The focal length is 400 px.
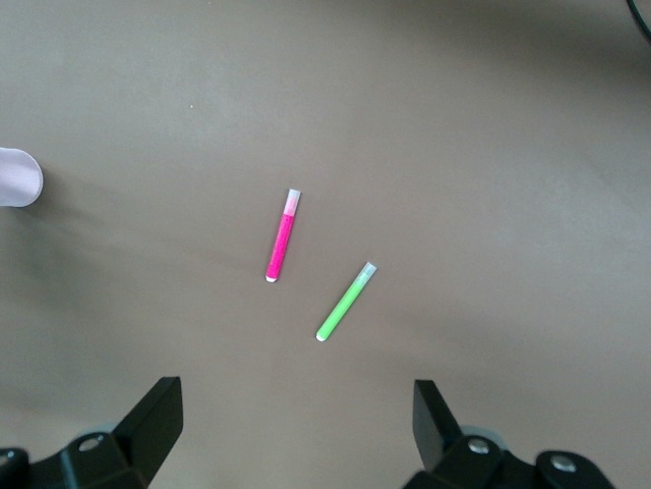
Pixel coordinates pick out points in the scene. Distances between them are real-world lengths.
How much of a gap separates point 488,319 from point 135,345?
519 millimetres

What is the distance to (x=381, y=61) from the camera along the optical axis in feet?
1.708

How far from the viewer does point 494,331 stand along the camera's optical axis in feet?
1.836

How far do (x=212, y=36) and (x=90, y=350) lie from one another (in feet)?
1.606

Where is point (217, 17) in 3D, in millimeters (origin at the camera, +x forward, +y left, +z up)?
(522, 148, 305)

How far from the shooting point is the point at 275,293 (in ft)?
1.858

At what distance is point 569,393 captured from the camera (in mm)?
567

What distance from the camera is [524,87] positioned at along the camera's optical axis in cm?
51.7

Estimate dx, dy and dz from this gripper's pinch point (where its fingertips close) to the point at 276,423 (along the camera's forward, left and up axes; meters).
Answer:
(0.428, 0.067, -0.207)

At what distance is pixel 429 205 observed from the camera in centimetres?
54.1

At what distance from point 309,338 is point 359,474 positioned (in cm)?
22.8

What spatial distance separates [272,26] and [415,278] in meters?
0.393

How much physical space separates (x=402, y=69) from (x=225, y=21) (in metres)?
0.245

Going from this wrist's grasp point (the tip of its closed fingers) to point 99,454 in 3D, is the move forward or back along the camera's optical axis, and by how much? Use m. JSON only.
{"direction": "back", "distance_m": 0.062}

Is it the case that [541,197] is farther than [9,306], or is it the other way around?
[9,306]

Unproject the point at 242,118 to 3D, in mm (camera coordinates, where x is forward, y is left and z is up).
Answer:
(537, 117, 174)

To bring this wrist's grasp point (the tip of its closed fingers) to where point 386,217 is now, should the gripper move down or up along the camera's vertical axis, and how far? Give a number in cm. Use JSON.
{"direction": "up", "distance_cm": 9.9}

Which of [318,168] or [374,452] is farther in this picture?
[374,452]

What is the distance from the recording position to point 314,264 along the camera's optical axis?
55.8 centimetres

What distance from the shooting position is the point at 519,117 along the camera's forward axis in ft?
1.713

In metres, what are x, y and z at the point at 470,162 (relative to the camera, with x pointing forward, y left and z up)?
(0.532, -0.193, 0.113)

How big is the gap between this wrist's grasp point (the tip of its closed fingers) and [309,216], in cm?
40.0

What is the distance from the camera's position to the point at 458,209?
540 mm

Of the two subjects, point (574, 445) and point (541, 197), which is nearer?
point (541, 197)

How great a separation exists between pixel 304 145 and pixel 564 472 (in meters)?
0.493
